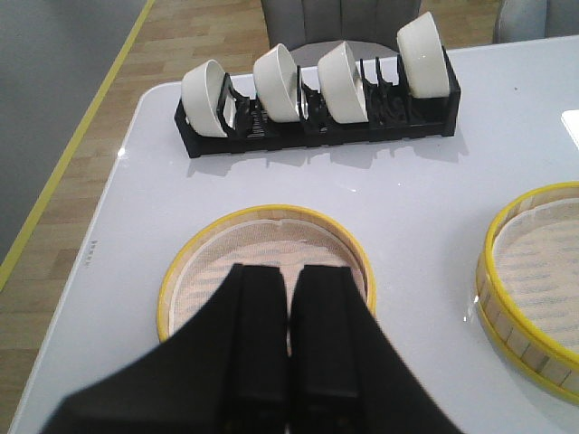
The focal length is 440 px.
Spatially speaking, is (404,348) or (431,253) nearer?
(404,348)

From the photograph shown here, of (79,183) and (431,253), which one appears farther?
(79,183)

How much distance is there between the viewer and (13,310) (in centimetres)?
157.4

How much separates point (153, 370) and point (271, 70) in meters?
0.59

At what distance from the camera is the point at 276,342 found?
8.4cm

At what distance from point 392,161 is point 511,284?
243 millimetres

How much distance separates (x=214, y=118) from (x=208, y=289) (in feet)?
0.85

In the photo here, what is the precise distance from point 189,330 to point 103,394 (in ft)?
0.07

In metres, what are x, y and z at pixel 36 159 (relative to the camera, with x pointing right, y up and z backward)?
(-1.094, 0.161, -1.930)

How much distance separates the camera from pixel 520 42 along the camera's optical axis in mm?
778

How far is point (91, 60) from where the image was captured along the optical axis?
96.94 inches

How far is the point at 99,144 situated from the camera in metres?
2.16

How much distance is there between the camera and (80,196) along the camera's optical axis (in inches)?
75.94

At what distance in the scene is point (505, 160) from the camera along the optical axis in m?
0.60

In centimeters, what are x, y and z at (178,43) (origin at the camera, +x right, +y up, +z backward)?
(-68.9, 94.5, -275.4)

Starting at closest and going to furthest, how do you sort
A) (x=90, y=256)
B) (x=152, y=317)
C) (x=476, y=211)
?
1. (x=152, y=317)
2. (x=476, y=211)
3. (x=90, y=256)

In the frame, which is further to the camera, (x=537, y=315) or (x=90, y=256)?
(x=90, y=256)

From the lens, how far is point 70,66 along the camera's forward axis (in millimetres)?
2270

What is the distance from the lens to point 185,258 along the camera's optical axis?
49.6 centimetres

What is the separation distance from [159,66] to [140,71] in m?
0.11

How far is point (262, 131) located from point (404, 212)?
0.25m

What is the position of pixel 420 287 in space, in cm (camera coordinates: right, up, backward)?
(14.4, -10.1, -49.3)

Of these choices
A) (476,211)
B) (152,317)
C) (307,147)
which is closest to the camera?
(152,317)
